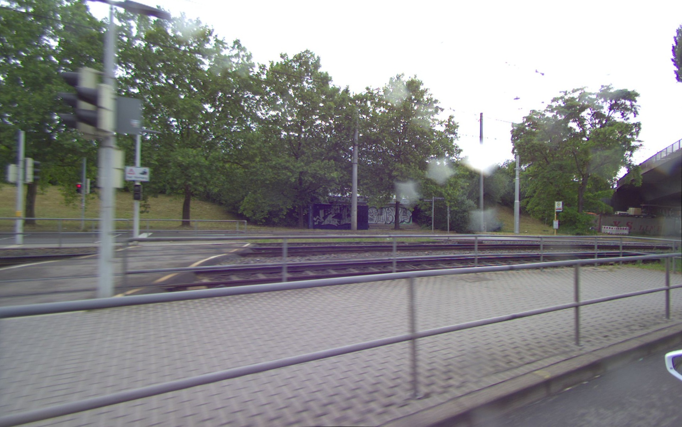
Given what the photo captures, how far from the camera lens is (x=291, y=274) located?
8660 mm

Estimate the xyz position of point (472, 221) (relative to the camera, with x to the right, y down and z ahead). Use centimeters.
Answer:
(1177, 49, 3196)

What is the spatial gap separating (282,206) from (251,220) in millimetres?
7404

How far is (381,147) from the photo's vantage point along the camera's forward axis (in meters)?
33.5

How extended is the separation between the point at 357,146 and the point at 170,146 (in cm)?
1488

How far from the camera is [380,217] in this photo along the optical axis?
159ft

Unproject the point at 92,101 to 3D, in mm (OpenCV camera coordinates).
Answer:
(-3130, -1367, 4352)

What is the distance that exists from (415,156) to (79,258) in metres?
28.8

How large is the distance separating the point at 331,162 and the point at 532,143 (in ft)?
84.6

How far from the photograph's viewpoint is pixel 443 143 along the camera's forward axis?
34.1 m

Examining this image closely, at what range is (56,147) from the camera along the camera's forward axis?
76.0 ft

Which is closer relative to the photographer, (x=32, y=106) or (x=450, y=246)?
(x=450, y=246)

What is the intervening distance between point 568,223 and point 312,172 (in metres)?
31.4

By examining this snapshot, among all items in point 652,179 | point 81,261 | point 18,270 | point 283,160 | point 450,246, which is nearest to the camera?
point 18,270

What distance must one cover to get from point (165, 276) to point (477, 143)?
107 feet

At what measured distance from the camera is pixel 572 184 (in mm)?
40683

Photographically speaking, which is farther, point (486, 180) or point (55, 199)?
point (486, 180)

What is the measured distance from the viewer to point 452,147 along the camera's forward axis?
35894mm

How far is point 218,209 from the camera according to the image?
139ft

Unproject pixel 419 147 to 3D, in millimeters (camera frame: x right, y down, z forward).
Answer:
(6984, -6078, 32122)

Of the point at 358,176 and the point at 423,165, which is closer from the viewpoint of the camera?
the point at 358,176

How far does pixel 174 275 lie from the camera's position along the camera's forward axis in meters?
7.16

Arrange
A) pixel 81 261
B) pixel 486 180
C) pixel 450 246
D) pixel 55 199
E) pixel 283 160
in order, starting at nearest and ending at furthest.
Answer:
pixel 81 261
pixel 450 246
pixel 283 160
pixel 55 199
pixel 486 180
